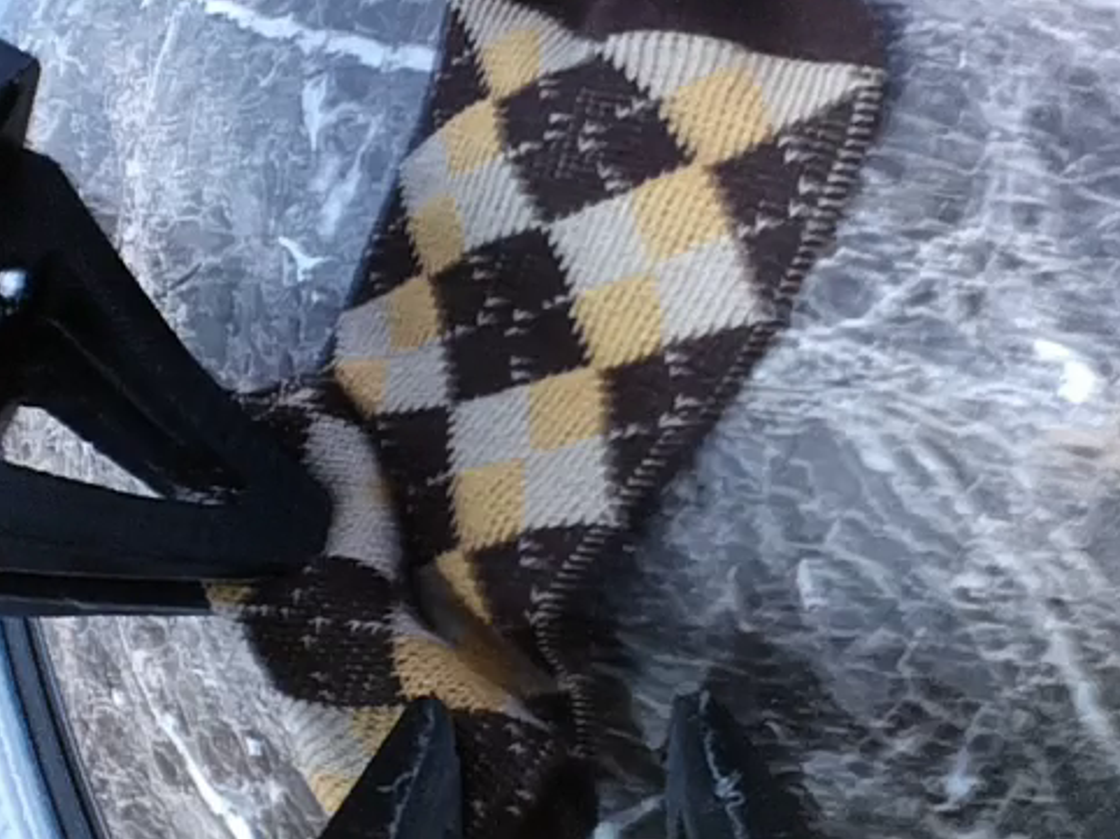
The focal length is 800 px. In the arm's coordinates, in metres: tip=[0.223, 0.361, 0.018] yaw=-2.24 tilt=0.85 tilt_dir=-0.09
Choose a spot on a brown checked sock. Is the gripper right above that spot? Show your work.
Brown checked sock: pixel (628, 170)
Where the gripper would land: (579, 727)
Gap right in the picture ≈ 0.008 m
Gap up in the picture ≈ 0.075 m
Picture right, in the arm's axes = (cos(yaw), sin(yaw)) = (cos(-2.24), sin(-2.24)) = (-0.620, -0.784)
Picture up, in the arm's axes = (-sin(yaw), cos(yaw)) = (0.784, -0.620)
Move = gap right × picture right + gap up × picture up = 0.008 × (-0.620, -0.784) + 0.075 × (0.784, -0.620) = (0.054, -0.053) m
Target = tip + move = (0.223, 0.361) + (0.054, -0.053) = (0.277, 0.308) m
Distance to move = √(0.054² + (-0.053)²) = 0.076 m
Lined up (within 0.02 m)? 0.076 ≥ 0.02, so no
